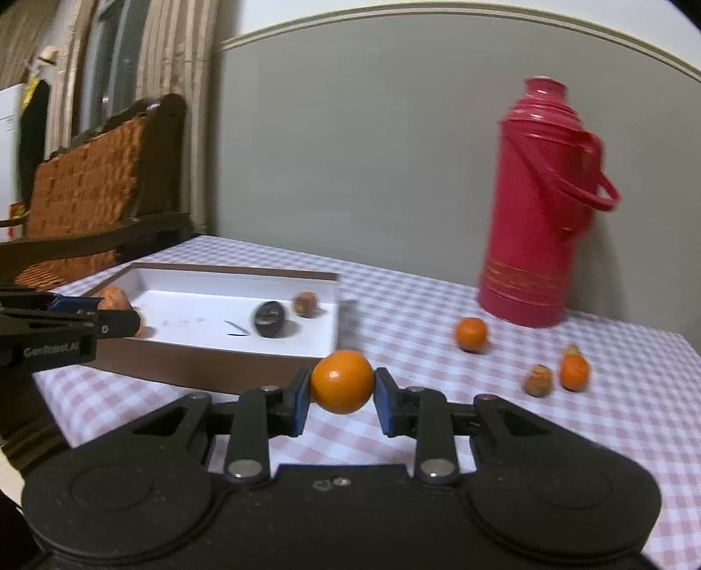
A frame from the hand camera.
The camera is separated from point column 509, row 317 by 0.427 m.
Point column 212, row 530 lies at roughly 0.039 m from the camera.
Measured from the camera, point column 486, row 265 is 0.468 m away.
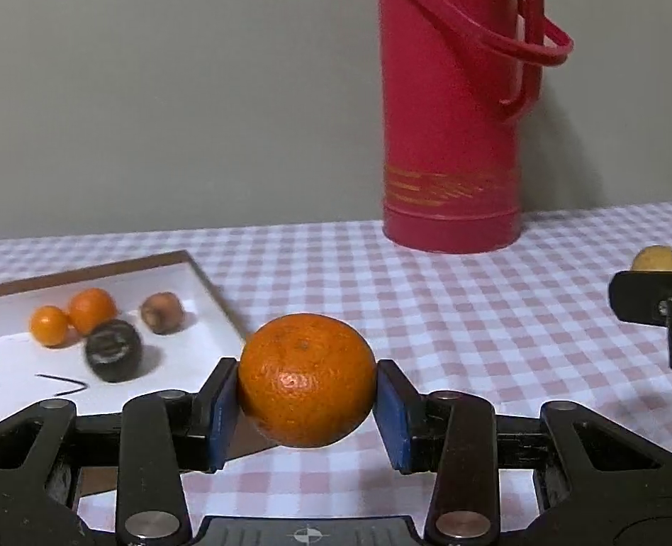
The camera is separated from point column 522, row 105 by 0.451 m.
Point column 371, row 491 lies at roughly 0.237 m from the camera.
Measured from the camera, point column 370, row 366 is 0.144 m away.
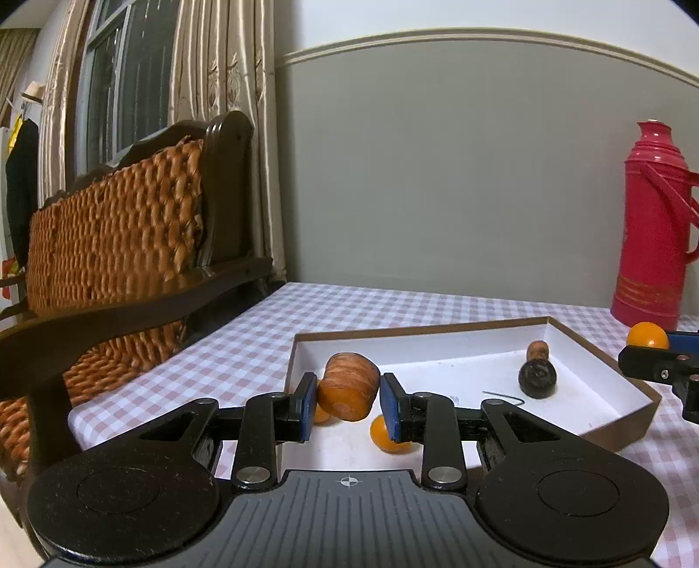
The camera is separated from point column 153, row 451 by 0.061 m.
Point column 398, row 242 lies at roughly 0.662 m from the camera.
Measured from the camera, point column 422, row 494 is 0.055 m away.
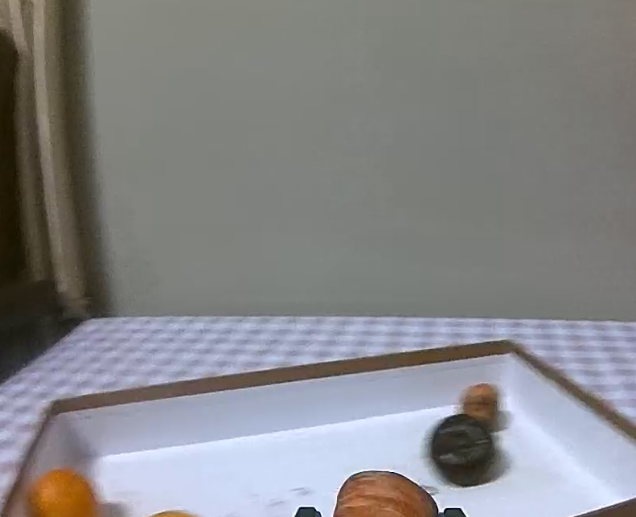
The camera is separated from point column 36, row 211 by 0.716 m.
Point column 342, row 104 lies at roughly 0.655 m from the camera.
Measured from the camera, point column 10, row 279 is 0.693 m away.
